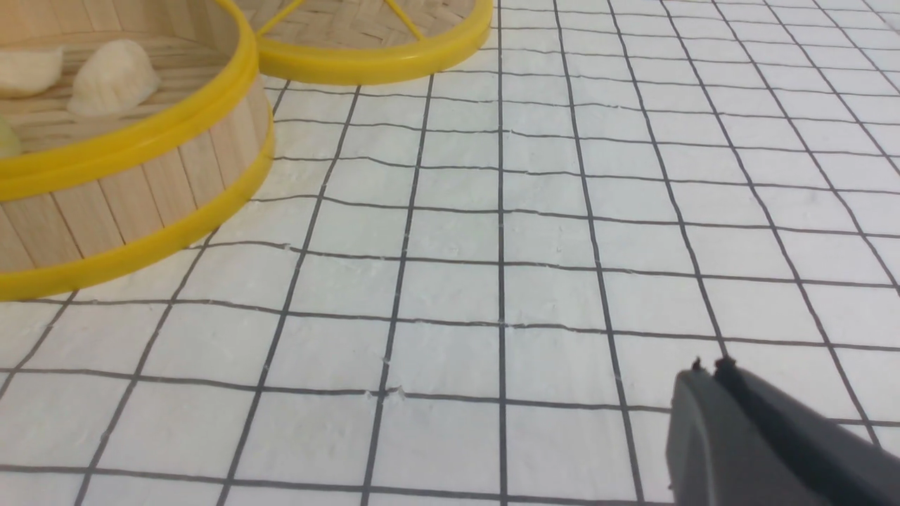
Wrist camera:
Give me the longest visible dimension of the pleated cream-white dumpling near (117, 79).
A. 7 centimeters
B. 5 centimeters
B
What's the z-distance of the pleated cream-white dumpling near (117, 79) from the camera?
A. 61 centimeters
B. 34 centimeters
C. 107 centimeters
B
